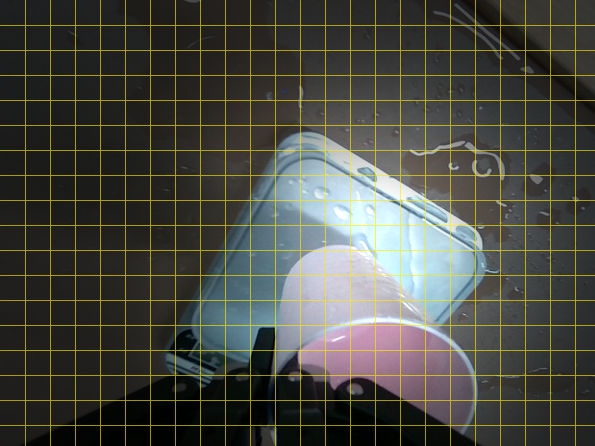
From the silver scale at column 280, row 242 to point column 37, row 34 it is 176 mm.
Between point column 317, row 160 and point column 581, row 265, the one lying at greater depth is point column 581, row 265.
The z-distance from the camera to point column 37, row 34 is 198 mm.
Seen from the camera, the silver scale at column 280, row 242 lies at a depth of 205 mm.
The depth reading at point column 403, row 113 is 217 mm.
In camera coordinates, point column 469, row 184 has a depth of 235 mm.
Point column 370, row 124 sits 220 mm from the camera.
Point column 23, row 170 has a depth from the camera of 226 mm.
